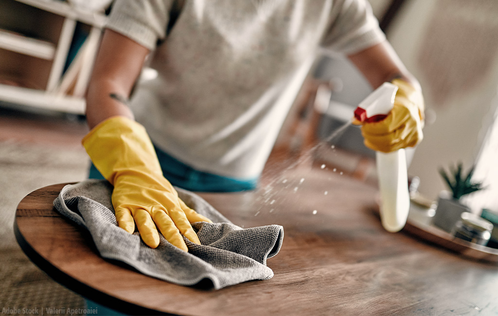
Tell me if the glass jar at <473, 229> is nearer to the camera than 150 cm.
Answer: Yes.
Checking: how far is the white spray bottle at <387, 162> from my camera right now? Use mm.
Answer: 807 mm.
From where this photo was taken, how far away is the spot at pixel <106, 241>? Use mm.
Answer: 502 mm.
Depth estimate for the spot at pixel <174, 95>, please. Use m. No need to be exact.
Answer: 0.91 m.
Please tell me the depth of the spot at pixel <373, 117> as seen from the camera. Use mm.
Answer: 768 mm.
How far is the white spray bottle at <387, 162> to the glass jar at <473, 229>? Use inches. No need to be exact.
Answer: 12 in.
